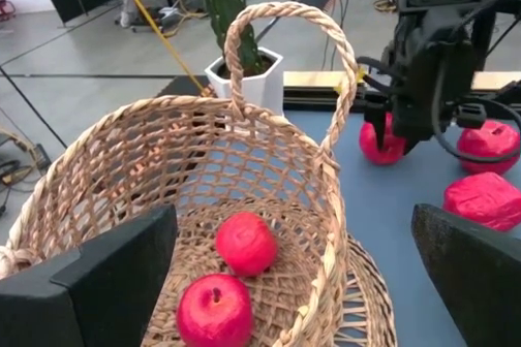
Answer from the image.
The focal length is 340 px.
If the camera turned toward the basket at x=167, y=152 and badly overshot, from which edge of the view would the basket at x=167, y=152 leave, right or left?
Right.
In the camera image, if the gripper moves a little to the right, is it moving away from or toward the red apple at x=214, y=311?
Away from.
